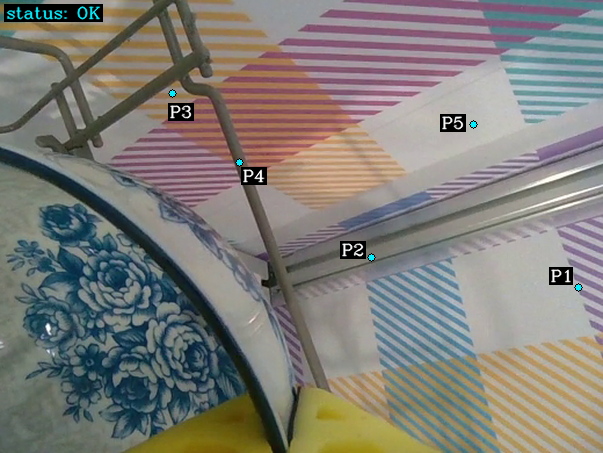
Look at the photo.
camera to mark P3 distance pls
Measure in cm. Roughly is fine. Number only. 25
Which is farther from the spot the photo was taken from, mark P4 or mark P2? mark P2
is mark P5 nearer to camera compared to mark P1 yes
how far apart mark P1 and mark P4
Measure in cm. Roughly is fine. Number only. 32
